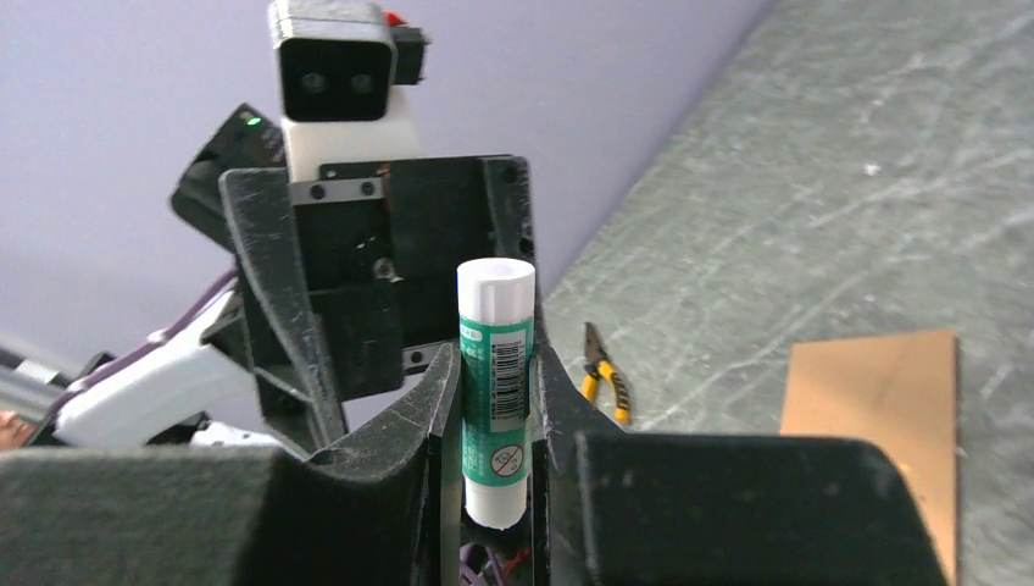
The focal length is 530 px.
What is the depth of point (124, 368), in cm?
37.9
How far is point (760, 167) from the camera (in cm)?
58.0
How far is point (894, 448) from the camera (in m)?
0.336
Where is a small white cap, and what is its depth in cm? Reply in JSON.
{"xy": [493, 280], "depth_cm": 12.7}
